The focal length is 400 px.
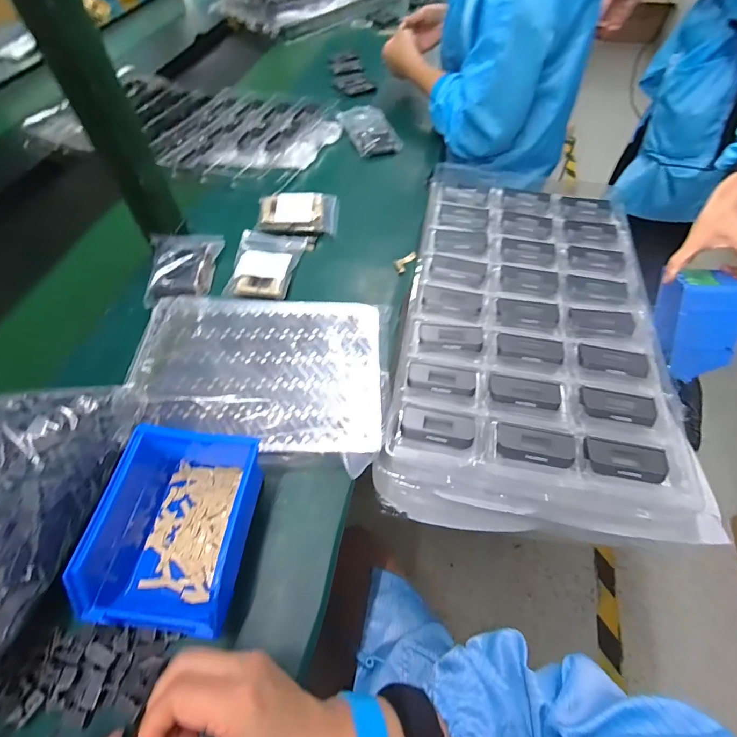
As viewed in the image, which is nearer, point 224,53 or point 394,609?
point 394,609

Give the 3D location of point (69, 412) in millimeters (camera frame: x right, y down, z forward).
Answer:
(-251, 37, 341)

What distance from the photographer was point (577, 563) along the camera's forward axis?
3.299 feet

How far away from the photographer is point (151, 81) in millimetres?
885

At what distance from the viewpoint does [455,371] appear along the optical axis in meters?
0.46

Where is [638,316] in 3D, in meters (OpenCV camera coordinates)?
(0.337, -0.065, 0.503)

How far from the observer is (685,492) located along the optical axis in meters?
0.38

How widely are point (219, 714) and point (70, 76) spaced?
54.1 cm

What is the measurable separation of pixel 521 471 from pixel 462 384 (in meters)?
0.11

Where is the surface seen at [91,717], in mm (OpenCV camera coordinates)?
(-196, 247, 290)

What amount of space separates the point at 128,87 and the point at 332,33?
1.718 ft

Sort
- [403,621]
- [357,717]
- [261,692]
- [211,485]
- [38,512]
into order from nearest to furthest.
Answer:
[261,692] < [357,717] < [38,512] < [211,485] < [403,621]

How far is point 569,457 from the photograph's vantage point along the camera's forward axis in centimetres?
40.4

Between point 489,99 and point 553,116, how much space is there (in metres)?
0.14

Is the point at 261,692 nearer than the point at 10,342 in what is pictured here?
Yes

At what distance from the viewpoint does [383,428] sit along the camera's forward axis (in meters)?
0.40

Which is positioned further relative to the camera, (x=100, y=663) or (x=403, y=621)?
(x=403, y=621)

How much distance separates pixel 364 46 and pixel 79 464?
114.0 centimetres

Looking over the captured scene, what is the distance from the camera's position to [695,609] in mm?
990

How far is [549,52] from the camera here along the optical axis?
2.041 feet

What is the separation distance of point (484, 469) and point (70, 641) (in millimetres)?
367

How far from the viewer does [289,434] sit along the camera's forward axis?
15.62 inches

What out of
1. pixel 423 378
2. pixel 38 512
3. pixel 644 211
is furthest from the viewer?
pixel 644 211
